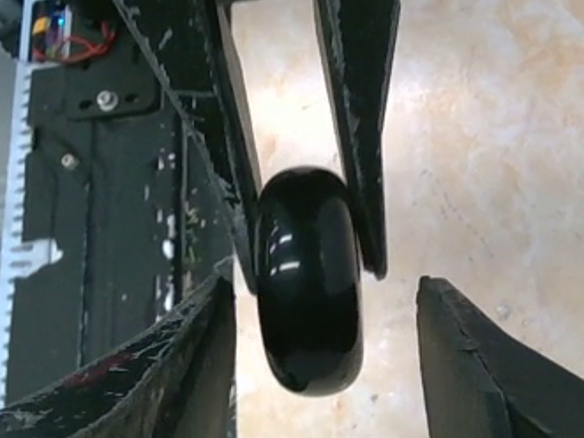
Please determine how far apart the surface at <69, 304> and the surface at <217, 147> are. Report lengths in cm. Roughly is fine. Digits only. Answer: 36
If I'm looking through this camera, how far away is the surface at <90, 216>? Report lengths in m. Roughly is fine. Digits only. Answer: 0.48
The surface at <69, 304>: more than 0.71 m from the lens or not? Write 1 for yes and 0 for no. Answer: 0
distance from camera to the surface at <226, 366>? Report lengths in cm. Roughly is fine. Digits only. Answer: 13
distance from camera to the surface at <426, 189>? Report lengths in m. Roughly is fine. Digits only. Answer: 0.42
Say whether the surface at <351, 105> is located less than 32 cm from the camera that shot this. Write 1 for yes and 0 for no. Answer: 1
